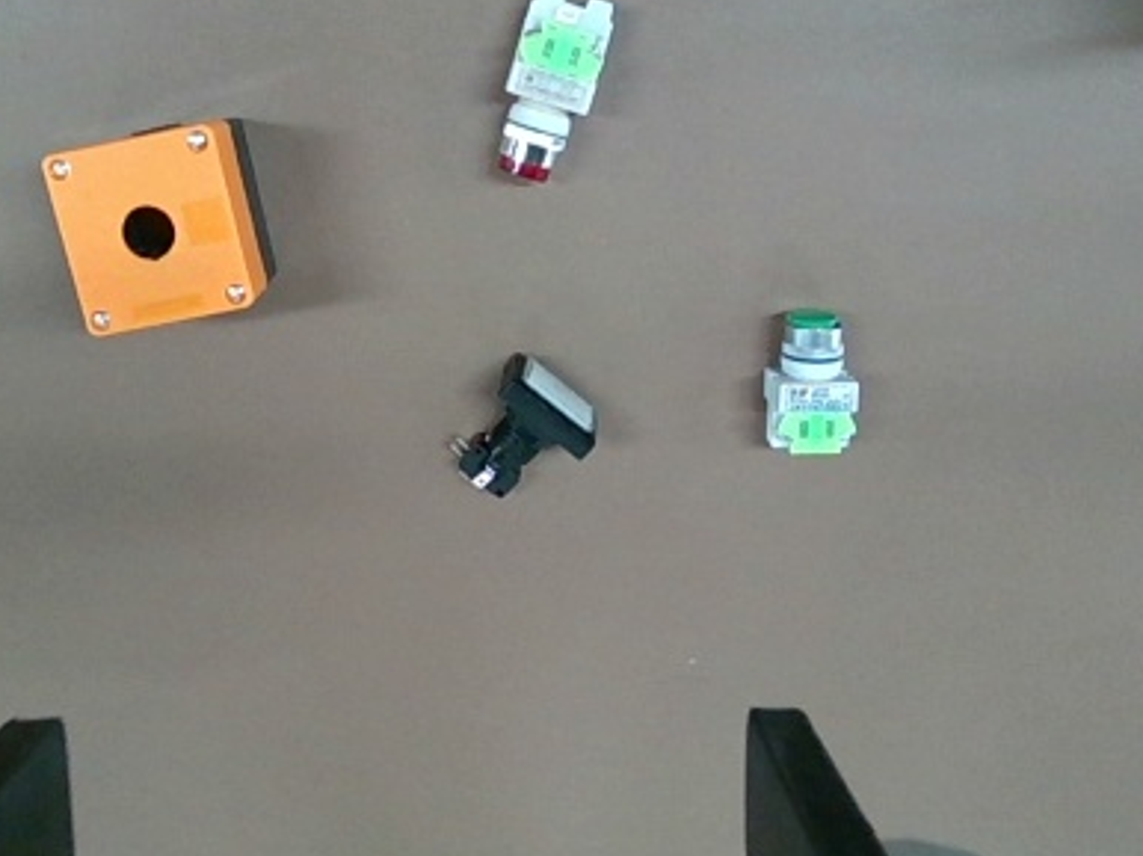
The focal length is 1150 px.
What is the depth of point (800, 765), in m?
0.13
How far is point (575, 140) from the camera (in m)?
0.52
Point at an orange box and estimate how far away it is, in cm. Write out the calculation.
Pixel: (161, 205)
Edges: (67, 249), (257, 206)
Size in the image = √((257 − 67)² + (249 − 206)²) = 195 px
True size ≈ 8.0 cm
Depth = focal length × true size / size in the image = 1150 × 8.0 / 195 = 47.2 cm
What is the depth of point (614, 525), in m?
0.57
